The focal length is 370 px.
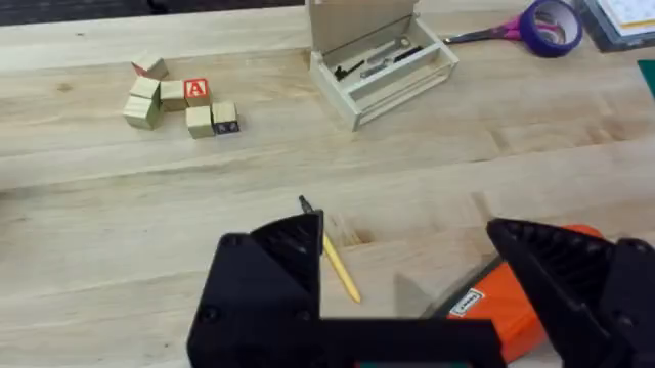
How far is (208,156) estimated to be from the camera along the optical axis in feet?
1.633

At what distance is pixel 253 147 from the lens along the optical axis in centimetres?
50.6

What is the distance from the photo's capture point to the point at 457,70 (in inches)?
22.62

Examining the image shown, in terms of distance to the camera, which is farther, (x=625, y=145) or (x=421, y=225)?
(x=625, y=145)

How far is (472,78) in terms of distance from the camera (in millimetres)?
570

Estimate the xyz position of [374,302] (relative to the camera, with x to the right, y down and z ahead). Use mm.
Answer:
(59, 135, 441)

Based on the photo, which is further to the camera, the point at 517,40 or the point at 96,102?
the point at 517,40

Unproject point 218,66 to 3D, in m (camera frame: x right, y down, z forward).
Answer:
(-0.157, -0.180, 0.553)

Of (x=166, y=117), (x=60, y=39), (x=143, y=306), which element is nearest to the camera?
(x=143, y=306)

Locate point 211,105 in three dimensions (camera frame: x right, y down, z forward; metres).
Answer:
(-0.151, -0.110, 0.496)

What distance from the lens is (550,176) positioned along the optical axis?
51.5cm

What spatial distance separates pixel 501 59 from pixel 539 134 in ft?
0.450

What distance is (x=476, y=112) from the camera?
0.546 metres

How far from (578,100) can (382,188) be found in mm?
344

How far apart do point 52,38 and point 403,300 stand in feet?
2.055

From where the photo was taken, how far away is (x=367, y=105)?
0.525 m

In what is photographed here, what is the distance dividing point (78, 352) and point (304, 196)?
11.93 inches

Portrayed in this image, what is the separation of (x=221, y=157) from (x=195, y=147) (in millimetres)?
38

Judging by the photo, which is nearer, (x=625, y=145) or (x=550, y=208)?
(x=550, y=208)

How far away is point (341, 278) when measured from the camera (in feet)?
1.459

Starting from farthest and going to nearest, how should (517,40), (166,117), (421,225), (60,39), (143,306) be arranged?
1. (517,40)
2. (60,39)
3. (166,117)
4. (421,225)
5. (143,306)

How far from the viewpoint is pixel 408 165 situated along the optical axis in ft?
1.670

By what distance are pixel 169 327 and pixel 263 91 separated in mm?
333
